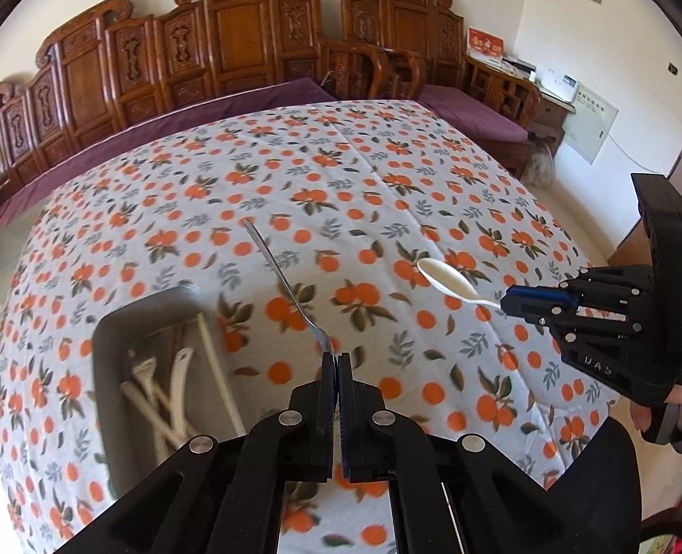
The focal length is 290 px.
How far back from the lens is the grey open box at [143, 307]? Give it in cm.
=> approx. 21.3 cm
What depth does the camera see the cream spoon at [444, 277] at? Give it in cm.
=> approx. 29.3 cm
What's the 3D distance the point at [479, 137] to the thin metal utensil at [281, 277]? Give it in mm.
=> approx. 969 mm
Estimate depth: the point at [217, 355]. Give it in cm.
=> approx. 23.6 cm
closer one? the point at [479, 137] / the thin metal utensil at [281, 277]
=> the thin metal utensil at [281, 277]
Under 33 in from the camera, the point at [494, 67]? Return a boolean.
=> false
